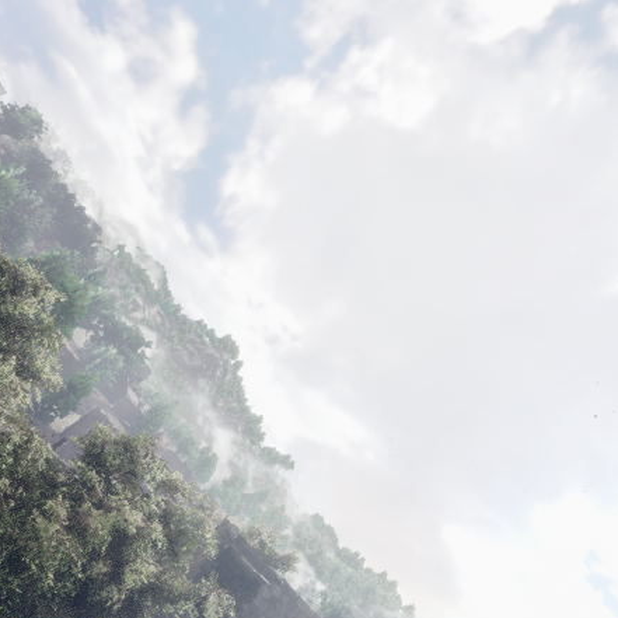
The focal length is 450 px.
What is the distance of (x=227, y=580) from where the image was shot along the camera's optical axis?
26.1 m

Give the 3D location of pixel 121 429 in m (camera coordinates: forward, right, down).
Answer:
(71.54, -27.79, 18.22)

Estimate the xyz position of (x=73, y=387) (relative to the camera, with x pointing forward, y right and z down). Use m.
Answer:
(40.41, -19.56, 6.63)

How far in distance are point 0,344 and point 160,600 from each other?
10.3 m

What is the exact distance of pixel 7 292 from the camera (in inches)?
710

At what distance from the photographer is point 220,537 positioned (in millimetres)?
25644

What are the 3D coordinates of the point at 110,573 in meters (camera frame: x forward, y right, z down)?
(11.95, -4.89, 6.65)

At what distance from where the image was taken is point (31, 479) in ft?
38.5

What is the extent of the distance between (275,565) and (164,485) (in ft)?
52.5

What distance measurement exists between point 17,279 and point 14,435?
27.0 ft

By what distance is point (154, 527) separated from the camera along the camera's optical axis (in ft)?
41.7

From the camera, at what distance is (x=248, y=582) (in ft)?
80.3

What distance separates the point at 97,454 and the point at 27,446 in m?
2.92

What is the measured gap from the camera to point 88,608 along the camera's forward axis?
1323cm

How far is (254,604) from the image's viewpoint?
21401 millimetres

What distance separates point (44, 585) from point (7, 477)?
8.60 ft

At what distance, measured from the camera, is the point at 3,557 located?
9.21 m

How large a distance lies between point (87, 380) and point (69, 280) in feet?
37.7
